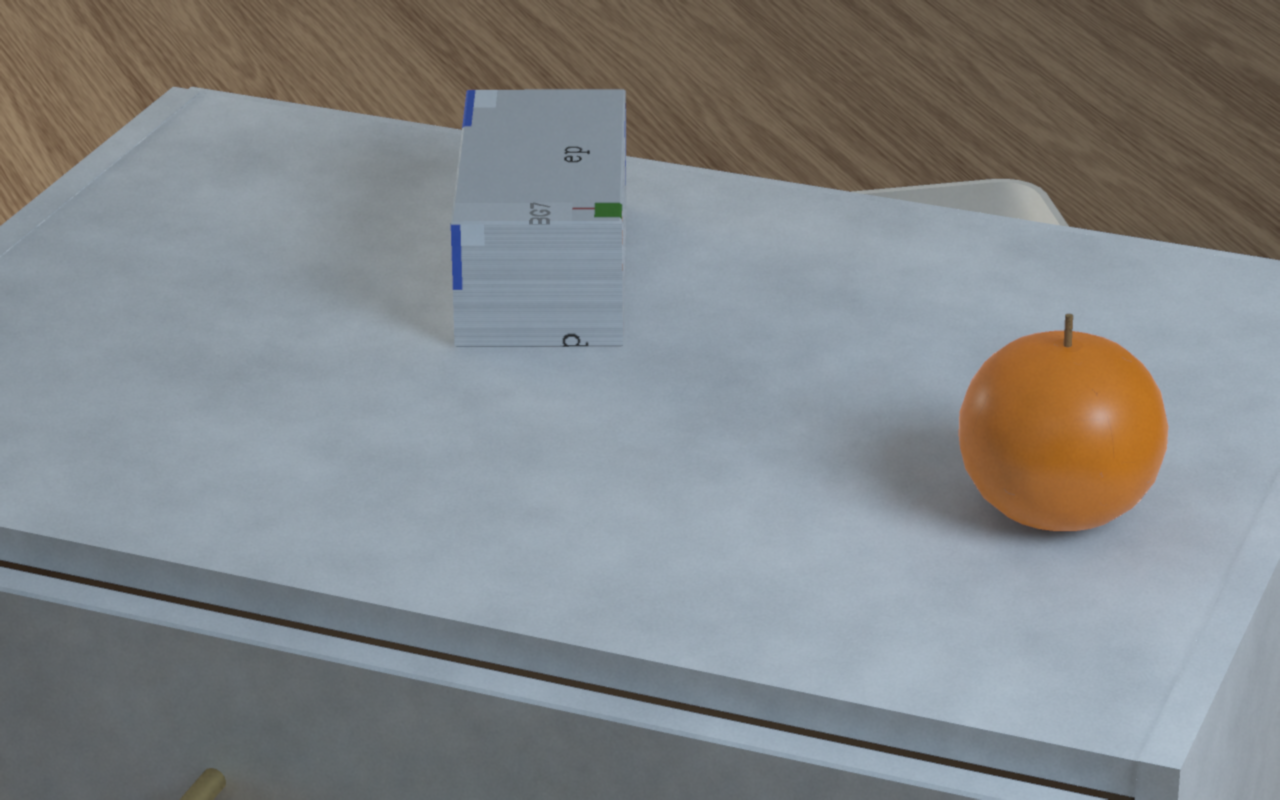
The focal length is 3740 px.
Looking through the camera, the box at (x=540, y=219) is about 4.0 feet away.
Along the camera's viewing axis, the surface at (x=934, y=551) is 3.7 feet out.
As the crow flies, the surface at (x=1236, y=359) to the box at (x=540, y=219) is 0.8 feet.
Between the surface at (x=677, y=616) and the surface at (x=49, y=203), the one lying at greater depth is the surface at (x=49, y=203).
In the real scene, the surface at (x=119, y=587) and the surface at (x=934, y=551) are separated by 1.1 feet, point to point.
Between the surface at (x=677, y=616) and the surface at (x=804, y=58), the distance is 4.4 feet.
